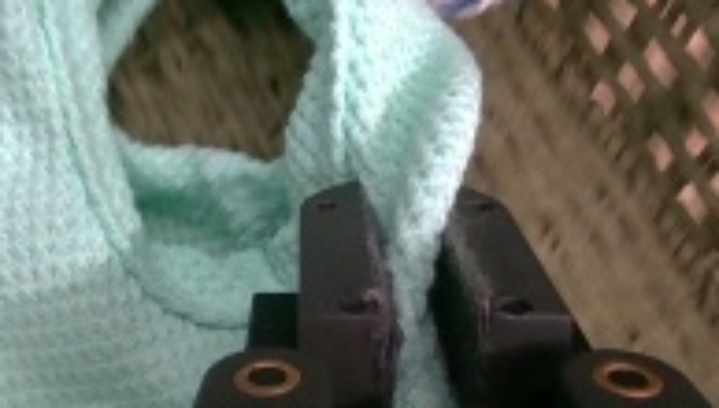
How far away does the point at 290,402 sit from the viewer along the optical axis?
6.8cm

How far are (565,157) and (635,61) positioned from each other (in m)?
0.026

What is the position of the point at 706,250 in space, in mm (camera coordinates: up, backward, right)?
(-10, -169, 72)

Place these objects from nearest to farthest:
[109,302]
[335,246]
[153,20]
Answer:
[335,246] < [109,302] < [153,20]

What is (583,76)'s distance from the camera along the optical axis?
0.173 meters

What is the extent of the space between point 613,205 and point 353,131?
84 millimetres

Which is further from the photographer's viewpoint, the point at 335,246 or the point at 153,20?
the point at 153,20

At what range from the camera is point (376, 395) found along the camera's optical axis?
0.080m

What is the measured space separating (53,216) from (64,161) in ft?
0.033

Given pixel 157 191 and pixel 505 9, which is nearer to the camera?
pixel 157 191

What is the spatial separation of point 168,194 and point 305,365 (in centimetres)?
8.3

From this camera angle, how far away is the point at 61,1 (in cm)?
13.5

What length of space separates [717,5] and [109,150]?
104 millimetres

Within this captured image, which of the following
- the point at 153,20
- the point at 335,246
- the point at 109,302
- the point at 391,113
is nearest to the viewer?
the point at 335,246

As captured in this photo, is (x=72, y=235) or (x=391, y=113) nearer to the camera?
(x=391, y=113)

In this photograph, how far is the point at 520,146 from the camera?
0.565 ft

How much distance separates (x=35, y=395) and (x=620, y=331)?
114mm

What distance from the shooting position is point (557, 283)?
6.59 inches

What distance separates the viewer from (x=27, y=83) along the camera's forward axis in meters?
0.135

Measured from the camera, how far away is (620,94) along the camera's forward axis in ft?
0.544

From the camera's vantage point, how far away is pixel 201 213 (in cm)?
14.9

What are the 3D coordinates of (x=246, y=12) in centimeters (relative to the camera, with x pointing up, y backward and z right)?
(4.0, -16.7, -2.4)

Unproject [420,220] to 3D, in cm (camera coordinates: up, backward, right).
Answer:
(-0.2, -9.7, 0.7)
